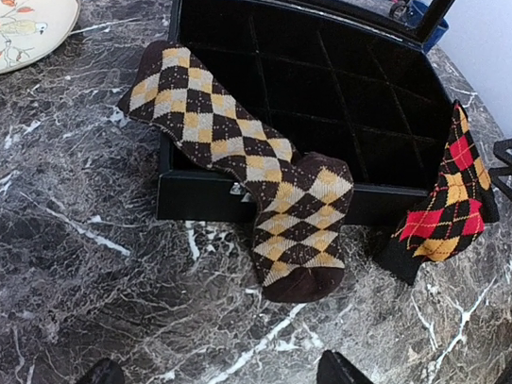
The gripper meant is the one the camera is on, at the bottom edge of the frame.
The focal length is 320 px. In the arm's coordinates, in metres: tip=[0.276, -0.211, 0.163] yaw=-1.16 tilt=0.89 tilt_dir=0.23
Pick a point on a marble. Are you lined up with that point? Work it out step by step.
Marble: pixel (53, 272)
Spot straight below the gripper: (178, 358)
Offset right in the image ≈ -0.103 m
Offset up in the image ≈ 0.062 m
Image right, in the arm's axes = (cos(yaw), sin(yaw)) = (cos(-1.16), sin(-1.16)) = (0.399, -0.917)
Image up, in the arm's axes = (-sin(yaw), cos(yaw)) = (0.917, 0.399)
Move = offset right × image right + offset up × image up = -0.103 × (0.399, -0.917) + 0.062 × (0.917, 0.399) = (0.016, 0.119) m
Goal = tip + move = (0.276, -0.211) + (0.016, 0.119) = (0.292, -0.092) m
Distance to move = √(0.016² + 0.119²) = 0.120 m
Lined up (within 0.02 m)? 0.120 ≥ 0.02, so no
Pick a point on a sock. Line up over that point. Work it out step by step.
Sock: pixel (302, 198)
Spot straight below the gripper: (178, 358)
Offset right in the image ≈ 0.079 m
Offset up in the image ≈ 0.108 m
Image right, in the arm's axes = (cos(yaw), sin(yaw)) = (cos(-1.16), sin(-1.16)) = (0.399, -0.917)
Image up, in the arm's axes = (-sin(yaw), cos(yaw)) = (0.917, 0.399)
Move = offset right × image right + offset up × image up = 0.079 × (0.399, -0.917) + 0.108 × (0.917, 0.399) = (0.131, -0.029) m
Goal = tip + move = (0.276, -0.211) + (0.131, -0.029) = (0.407, -0.240) m
Distance to move = √(0.131² + (-0.029)²) = 0.134 m
Lined up already (within 0.02 m)? 0.134 ≥ 0.02, so no
